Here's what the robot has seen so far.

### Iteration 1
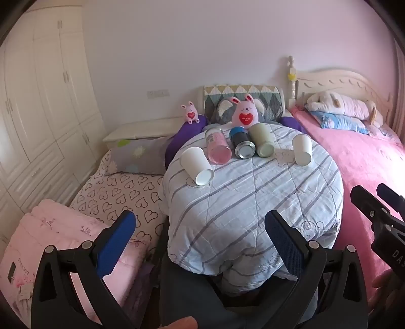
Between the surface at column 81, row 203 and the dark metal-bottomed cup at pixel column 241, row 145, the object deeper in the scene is the surface at column 81, row 203.
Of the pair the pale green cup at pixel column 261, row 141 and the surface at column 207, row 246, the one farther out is the pale green cup at pixel column 261, row 141.
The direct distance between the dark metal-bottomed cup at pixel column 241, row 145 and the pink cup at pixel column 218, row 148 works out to 0.071 metres.

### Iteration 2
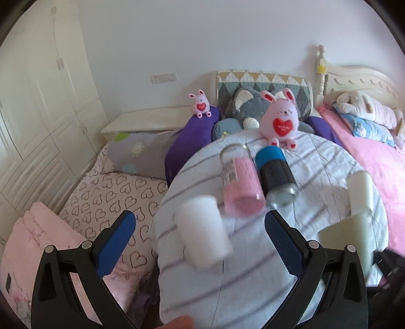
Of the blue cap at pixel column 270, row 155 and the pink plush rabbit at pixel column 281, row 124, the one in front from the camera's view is the blue cap.
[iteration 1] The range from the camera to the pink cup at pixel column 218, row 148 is 0.433 metres.
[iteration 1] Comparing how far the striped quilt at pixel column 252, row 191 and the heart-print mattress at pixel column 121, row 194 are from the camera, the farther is the heart-print mattress.

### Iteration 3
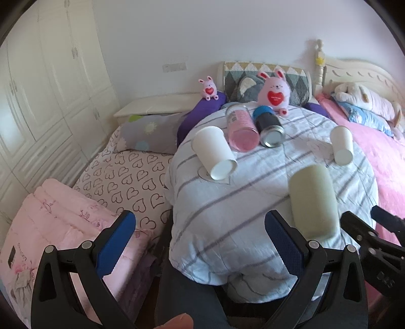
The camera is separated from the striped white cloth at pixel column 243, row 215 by 0.231 metres.
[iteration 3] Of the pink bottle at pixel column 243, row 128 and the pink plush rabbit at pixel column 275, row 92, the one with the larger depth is the pink plush rabbit.
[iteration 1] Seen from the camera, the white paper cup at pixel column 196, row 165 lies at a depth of 0.380 metres.
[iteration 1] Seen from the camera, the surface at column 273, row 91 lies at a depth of 1.106 metres.
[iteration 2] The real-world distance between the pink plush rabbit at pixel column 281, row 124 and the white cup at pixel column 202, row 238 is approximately 0.335 metres.
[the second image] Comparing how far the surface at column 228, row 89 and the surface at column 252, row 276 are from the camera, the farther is the surface at column 228, row 89.
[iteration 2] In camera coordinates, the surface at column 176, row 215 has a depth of 0.213 metres.
